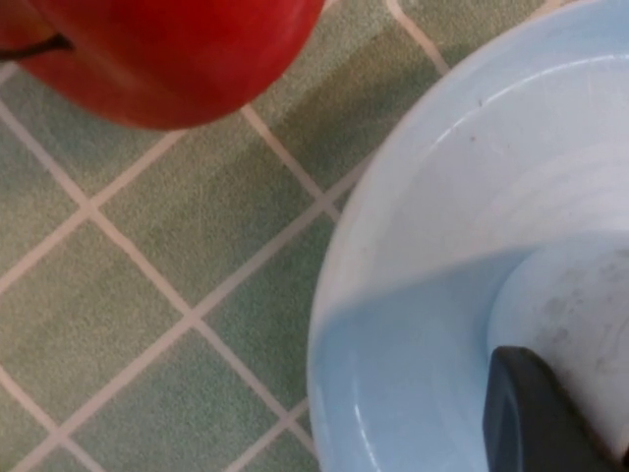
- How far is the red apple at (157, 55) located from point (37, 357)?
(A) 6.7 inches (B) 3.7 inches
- B
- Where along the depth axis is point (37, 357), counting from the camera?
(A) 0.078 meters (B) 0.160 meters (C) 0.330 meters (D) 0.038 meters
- B
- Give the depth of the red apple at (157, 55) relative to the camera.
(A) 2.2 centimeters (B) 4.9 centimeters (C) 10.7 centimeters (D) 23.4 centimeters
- C
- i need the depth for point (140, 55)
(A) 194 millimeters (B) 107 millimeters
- B
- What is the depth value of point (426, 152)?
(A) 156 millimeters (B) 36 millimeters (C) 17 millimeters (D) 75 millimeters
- A
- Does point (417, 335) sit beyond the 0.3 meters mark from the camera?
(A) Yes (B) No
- B
